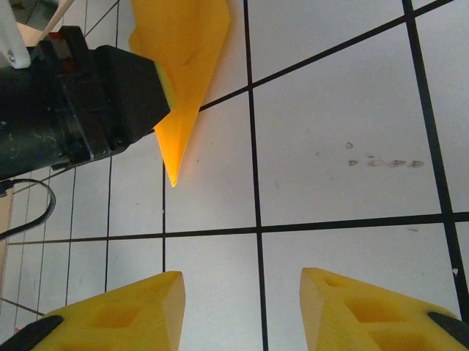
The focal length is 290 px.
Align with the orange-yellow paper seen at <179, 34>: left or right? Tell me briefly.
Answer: Measured against the claw, the orange-yellow paper seen at <179, 34> lies left.
